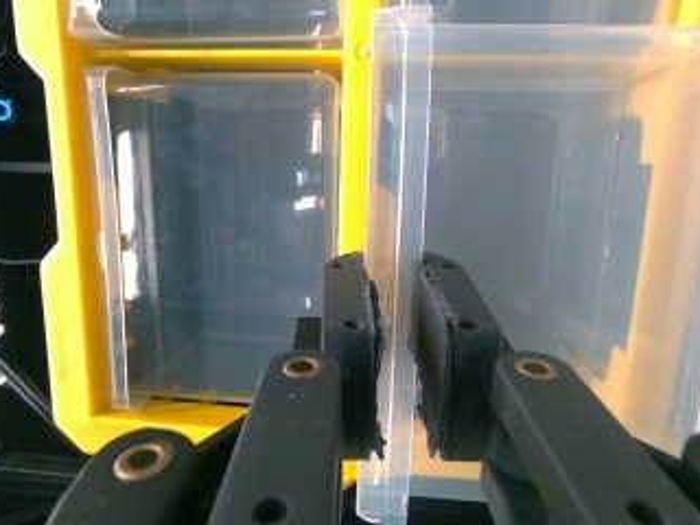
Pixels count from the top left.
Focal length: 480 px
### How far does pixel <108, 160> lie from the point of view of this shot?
About 14.9cm.

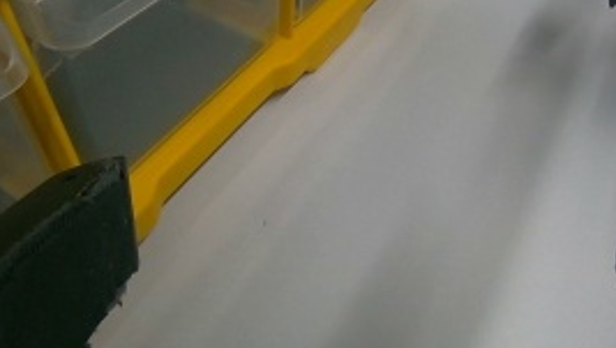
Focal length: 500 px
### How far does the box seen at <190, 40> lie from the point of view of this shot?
About 18.0cm.

